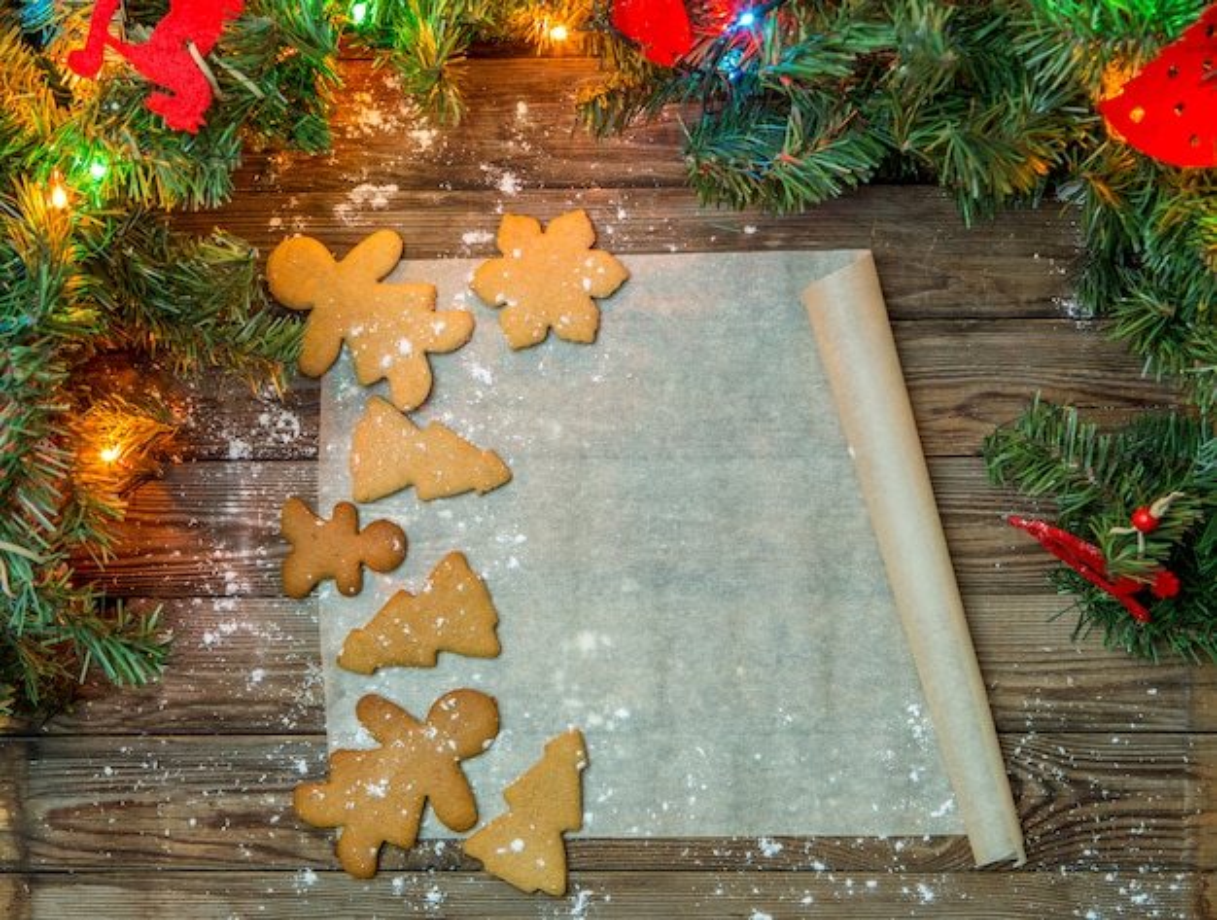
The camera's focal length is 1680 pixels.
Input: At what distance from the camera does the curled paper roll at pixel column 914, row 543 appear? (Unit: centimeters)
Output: 78.6 cm
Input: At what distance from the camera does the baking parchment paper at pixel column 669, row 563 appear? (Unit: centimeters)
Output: 79.5 cm
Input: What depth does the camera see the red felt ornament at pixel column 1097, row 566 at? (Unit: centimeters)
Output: 75.0 cm
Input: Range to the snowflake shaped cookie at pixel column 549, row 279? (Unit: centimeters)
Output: 79.7 cm
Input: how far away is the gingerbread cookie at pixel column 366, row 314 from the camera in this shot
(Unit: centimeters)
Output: 79.9 cm
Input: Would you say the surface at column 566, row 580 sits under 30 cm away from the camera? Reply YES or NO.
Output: NO
